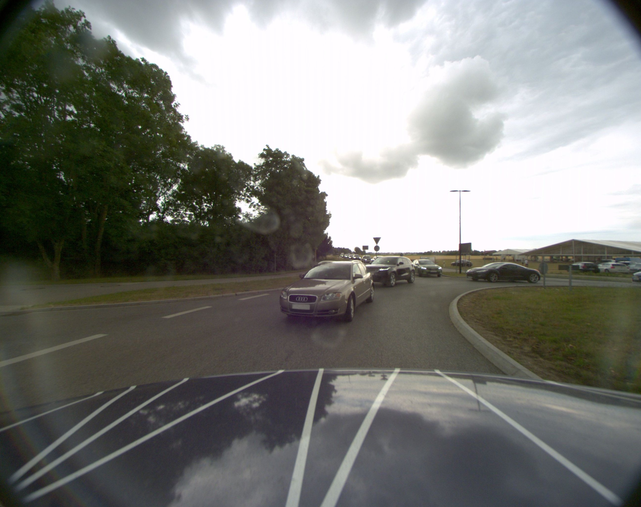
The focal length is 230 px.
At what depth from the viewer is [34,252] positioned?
588 inches

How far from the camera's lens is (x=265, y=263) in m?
20.2

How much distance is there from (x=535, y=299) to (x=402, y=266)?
569cm

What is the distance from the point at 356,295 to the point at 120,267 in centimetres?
1990

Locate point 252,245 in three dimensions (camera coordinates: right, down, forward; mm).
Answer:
(-5823, -922, 19026)

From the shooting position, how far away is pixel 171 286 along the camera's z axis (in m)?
12.9

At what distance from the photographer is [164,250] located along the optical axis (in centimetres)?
1716

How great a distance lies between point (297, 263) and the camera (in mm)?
26922

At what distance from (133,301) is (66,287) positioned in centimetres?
759

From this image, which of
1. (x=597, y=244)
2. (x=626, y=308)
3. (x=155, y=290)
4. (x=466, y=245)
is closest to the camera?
(x=626, y=308)

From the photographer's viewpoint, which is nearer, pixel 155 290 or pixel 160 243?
pixel 155 290

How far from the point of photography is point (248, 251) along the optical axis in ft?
62.6

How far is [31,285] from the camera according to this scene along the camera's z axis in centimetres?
1264

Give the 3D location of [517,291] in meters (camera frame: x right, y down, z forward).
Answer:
(9.53, 1.74, 10.97)

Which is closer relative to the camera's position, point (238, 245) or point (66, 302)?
point (66, 302)

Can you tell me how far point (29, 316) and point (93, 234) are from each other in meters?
12.5

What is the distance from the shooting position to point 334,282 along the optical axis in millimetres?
7410

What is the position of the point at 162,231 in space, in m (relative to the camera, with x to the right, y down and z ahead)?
(-12.70, -1.99, 17.98)

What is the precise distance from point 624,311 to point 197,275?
20.7 m

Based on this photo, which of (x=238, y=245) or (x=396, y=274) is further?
(x=238, y=245)

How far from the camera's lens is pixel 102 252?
16.3 m

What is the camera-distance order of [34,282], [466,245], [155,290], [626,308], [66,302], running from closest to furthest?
1. [626,308]
2. [66,302]
3. [155,290]
4. [34,282]
5. [466,245]

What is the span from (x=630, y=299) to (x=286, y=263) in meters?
21.3
